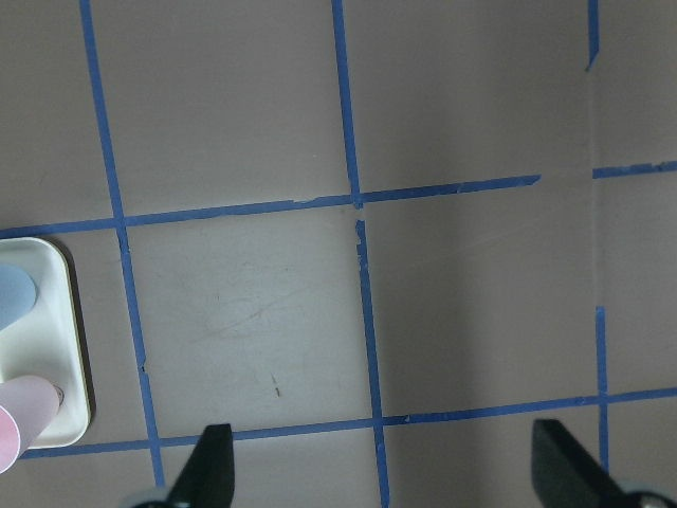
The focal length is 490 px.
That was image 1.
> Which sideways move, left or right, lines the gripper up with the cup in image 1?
left
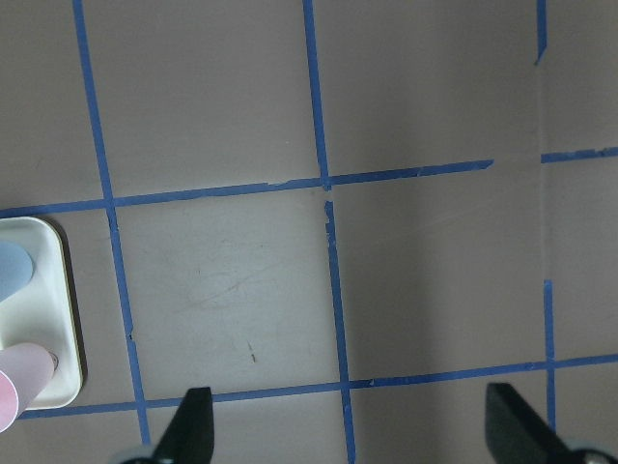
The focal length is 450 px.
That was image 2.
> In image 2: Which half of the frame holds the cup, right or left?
left
